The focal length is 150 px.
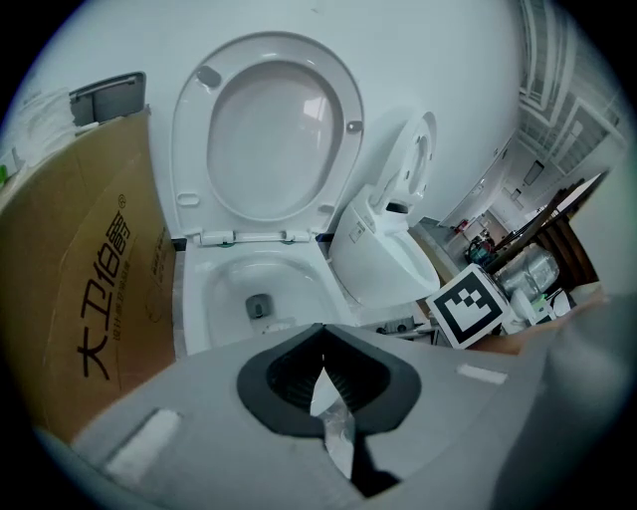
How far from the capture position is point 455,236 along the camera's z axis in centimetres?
221.9

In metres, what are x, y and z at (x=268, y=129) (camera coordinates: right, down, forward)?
(-0.087, -0.207, 0.203)

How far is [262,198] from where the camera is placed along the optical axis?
29.2cm

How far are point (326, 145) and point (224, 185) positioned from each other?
0.212m

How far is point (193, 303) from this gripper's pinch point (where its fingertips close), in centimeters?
27.0

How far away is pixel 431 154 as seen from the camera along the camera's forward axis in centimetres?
61.0

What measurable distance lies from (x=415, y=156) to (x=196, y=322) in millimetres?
1067

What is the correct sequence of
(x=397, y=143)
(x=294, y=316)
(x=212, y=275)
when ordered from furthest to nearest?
(x=397, y=143)
(x=294, y=316)
(x=212, y=275)

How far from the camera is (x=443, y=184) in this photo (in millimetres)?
1179

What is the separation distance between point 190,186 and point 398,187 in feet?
2.235

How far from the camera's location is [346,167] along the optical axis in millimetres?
307

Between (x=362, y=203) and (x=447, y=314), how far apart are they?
0.661 metres

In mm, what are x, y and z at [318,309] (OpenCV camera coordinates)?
(-2, 153, 392)

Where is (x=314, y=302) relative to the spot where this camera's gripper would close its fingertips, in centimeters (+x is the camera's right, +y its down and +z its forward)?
(-2.4, 8.5, 29.8)

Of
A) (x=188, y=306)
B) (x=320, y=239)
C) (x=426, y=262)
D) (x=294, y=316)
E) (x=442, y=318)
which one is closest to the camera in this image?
(x=442, y=318)

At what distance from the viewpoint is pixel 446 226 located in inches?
86.77

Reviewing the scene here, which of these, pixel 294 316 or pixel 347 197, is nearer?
pixel 294 316

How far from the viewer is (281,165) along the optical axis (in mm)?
261

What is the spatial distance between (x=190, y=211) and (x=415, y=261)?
3.225 ft

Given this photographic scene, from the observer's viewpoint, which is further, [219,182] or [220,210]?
[220,210]

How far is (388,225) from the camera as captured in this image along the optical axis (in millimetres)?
699

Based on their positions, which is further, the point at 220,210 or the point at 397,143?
the point at 397,143

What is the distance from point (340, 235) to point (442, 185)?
1294 mm

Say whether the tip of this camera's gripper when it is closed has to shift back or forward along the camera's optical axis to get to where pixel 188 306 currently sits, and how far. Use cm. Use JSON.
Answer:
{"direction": "forward", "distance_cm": 10.5}

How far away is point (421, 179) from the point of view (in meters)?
0.682

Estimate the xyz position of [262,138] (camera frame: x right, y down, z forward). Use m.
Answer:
(-0.098, -0.195, 0.210)

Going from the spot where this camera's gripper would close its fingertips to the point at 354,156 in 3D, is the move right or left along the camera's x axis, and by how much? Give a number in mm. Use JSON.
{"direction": "right", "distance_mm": 70}
